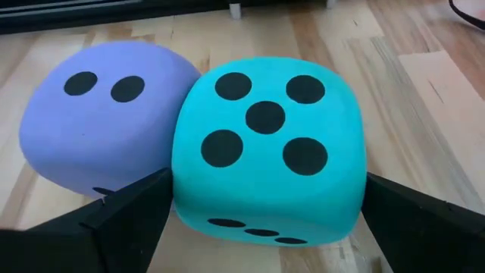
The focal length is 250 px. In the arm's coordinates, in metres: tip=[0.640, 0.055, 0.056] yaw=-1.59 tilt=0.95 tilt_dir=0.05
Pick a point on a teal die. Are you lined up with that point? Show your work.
Teal die: pixel (265, 152)
Where the gripper would land if lowered vertically: (265, 179)
Error right in the image: about 0.001 m
Error up in the image: about 0.002 m
Image right, in the arm's axes = (cos(yaw), sin(yaw)) = (cos(-1.59), sin(-1.59)) = (-0.019, -1.000)
Image up, in the arm's axes = (-sin(yaw), cos(yaw)) = (1.000, -0.019)
Move = error right * image right + error up * image up = 0.001 * (-0.019, -1.000) + 0.002 * (1.000, -0.019) = (0.002, -0.001) m
Target = tip + move = (0.640, 0.055) + (0.002, -0.001) = (0.642, 0.054) m
Length of the move = sqrt(0.002^2 + (-0.001)^2) = 0.002 m
Lined up (within 0.02 m)? 0.002 < 0.02, so yes
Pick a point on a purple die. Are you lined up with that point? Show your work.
Purple die: pixel (91, 120)
Where the gripper would land if lowered vertically: (265, 179)
Error right in the image: about -0.078 m
Error up in the image: about 0.022 m
Image right, in the arm's axes = (cos(yaw), sin(yaw)) = (cos(-1.59), sin(-1.59)) = (-0.019, -1.000)
Image up, in the arm's axes = (-sin(yaw), cos(yaw)) = (1.000, -0.019)
Move = error right * image right + error up * image up = -0.078 * (-0.019, -1.000) + 0.022 * (1.000, -0.019) = (0.023, 0.078) m
Target = tip + move = (0.640, 0.055) + (0.023, 0.078) = (0.663, 0.133) m
Length of the move = sqrt(0.023^2 + 0.078^2) = 0.081 m
Lined up (within 0.02 m)? 0.081 >= 0.02, so no
